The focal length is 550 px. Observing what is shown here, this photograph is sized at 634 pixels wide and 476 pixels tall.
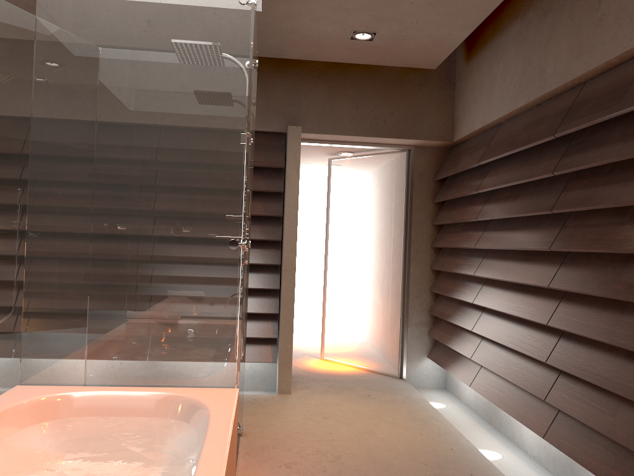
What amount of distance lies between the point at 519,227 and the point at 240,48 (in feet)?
6.26

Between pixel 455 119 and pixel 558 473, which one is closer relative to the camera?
pixel 558 473

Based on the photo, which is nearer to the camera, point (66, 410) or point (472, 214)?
point (66, 410)

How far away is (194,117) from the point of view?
2.34m

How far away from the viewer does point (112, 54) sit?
7.57ft

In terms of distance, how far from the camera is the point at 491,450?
329 cm

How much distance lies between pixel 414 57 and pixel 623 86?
186cm

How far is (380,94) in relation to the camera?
14.5 feet

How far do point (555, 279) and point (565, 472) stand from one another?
1.02m

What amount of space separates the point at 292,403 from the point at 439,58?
106 inches

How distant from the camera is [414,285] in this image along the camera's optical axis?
4.69 metres

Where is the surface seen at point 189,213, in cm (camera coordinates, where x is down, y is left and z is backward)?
(-10, 54, -233)

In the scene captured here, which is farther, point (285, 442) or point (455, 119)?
point (455, 119)

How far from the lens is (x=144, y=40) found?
2.32 meters

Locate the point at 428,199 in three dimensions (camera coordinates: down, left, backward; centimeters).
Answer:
(-33, -96, -471)

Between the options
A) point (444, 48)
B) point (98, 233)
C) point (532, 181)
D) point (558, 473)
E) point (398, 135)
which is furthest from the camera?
point (398, 135)

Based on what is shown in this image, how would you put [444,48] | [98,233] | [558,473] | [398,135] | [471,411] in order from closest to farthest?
[98,233], [558,473], [444,48], [471,411], [398,135]

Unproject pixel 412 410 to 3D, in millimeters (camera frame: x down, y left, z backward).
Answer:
(1195, -663, -3805)

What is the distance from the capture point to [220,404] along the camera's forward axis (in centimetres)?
208

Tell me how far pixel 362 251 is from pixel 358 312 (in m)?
0.57

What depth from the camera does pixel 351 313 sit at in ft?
16.8

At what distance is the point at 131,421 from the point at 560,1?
2.90 meters

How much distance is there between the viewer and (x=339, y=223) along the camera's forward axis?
5.26 m
